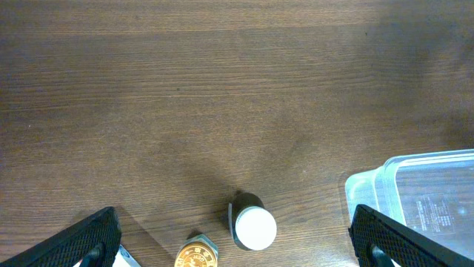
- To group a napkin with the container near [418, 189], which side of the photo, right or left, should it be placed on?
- Right.
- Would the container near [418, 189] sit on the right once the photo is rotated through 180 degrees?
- No.
